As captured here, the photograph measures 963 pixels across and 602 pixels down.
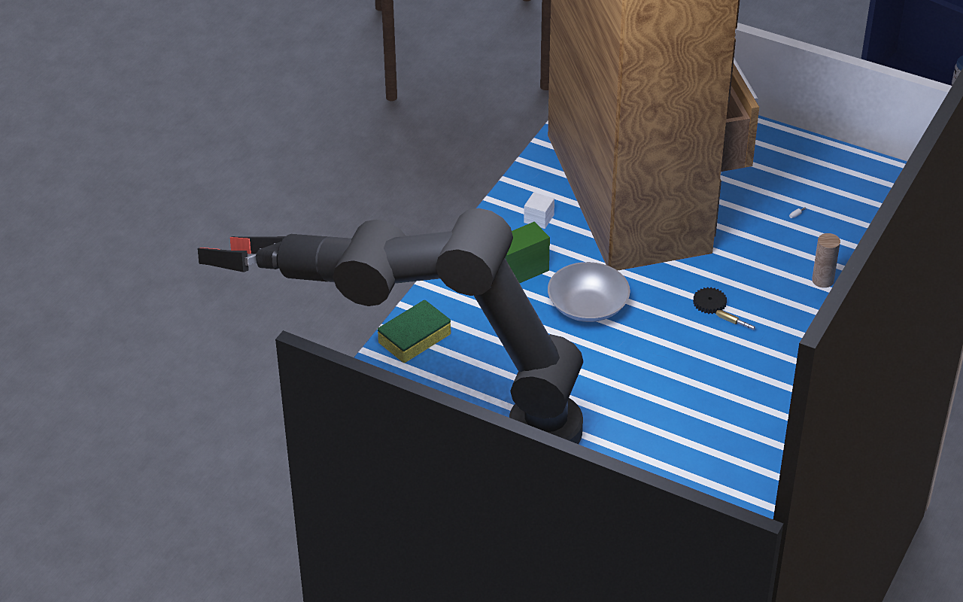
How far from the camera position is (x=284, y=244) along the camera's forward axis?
108.97 inches

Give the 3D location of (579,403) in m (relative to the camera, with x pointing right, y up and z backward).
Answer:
(0.145, -0.152, -2.938)

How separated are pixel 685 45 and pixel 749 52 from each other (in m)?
0.55

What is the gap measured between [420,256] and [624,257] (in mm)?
547

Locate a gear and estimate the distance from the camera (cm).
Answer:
(709, 300), 308.4 cm

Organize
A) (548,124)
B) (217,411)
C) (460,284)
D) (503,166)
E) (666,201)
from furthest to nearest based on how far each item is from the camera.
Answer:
(503,166), (217,411), (548,124), (666,201), (460,284)

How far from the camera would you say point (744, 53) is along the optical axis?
340.1 cm

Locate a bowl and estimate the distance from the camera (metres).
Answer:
(588, 291), 3.108 metres

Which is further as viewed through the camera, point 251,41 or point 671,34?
point 251,41

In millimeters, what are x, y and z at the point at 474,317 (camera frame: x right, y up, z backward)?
(-11, -26, -3072)

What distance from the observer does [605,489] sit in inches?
103.35

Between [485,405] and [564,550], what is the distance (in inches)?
11.25

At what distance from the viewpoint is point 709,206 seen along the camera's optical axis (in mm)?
3105

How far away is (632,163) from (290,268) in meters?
0.57

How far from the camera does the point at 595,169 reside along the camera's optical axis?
3.12 meters

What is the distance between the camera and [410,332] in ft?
9.85

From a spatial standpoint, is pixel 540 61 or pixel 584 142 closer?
pixel 584 142

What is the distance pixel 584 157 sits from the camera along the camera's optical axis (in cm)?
316.9

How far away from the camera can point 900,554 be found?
3.74 meters
